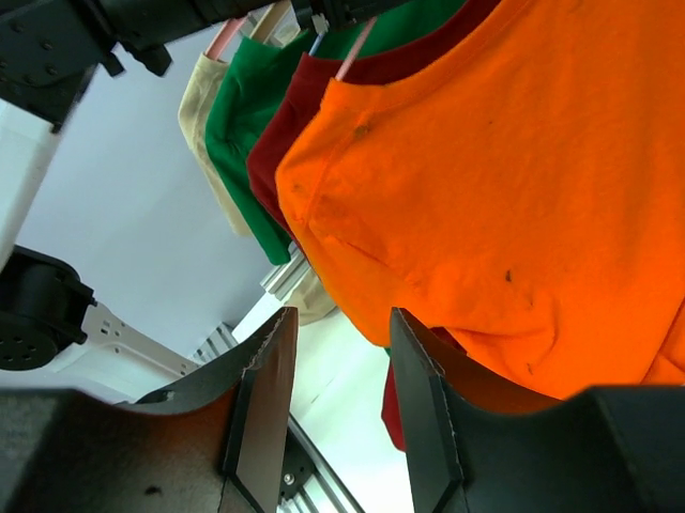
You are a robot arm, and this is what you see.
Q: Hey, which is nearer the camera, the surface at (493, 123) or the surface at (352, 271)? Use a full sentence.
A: Out of the surface at (493, 123) and the surface at (352, 271), closest to the camera is the surface at (493, 123).
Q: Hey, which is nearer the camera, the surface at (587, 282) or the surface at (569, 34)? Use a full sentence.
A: Out of the surface at (587, 282) and the surface at (569, 34), closest to the camera is the surface at (569, 34).
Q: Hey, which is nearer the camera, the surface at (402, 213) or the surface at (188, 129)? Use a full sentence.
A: Out of the surface at (402, 213) and the surface at (188, 129), closest to the camera is the surface at (402, 213).
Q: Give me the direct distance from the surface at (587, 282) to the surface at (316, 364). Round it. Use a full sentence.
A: The direct distance between the surface at (587, 282) and the surface at (316, 364) works out to 42 centimetres.
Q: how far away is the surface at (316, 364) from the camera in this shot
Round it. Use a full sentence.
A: From the lens, the surface at (316, 364) is about 67 centimetres away.
